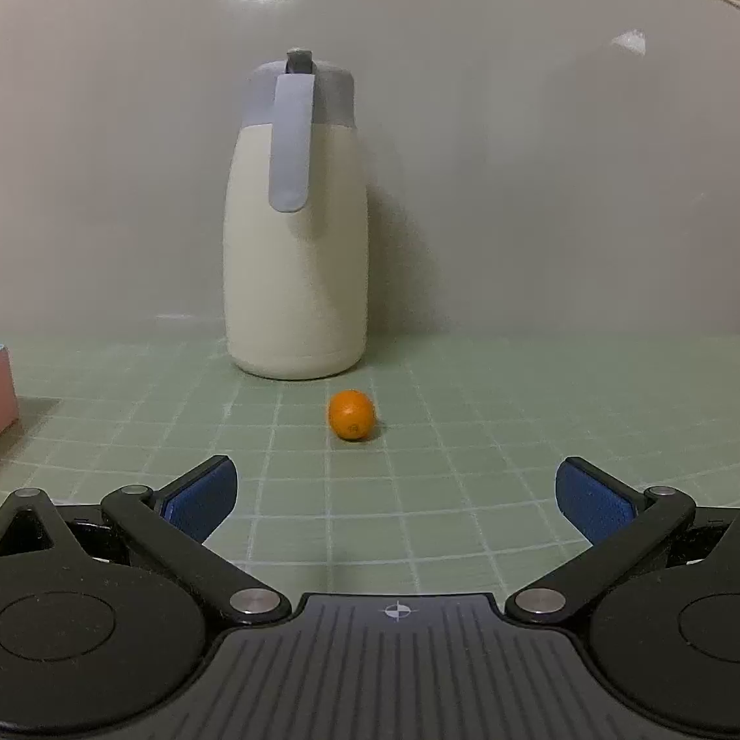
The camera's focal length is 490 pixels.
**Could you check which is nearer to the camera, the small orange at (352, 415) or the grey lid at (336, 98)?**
small orange

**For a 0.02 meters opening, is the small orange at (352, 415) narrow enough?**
No

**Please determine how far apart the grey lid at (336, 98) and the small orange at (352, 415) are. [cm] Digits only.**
24.7

